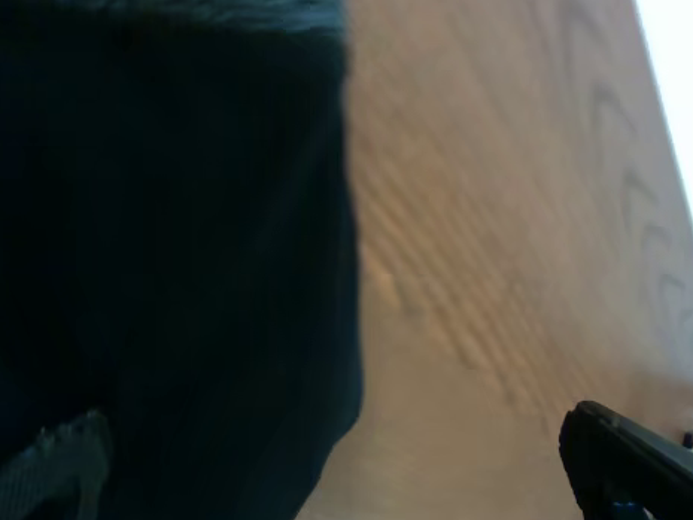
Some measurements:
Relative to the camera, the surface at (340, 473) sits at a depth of 28.1 cm.
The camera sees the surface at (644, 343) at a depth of 59.9 cm.
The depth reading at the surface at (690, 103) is 47.9 cm.
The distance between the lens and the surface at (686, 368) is 74.8 cm.
